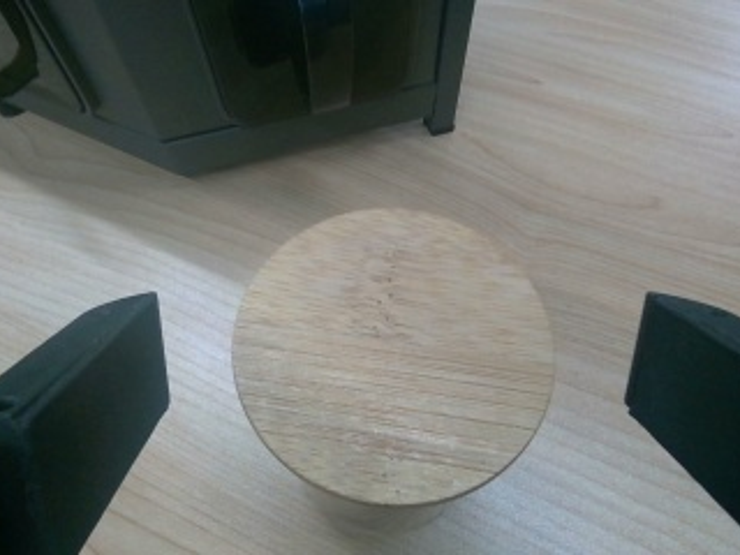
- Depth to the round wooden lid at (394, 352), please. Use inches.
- Approximately 3.9 inches.
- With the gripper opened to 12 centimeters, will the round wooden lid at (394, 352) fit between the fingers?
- Yes
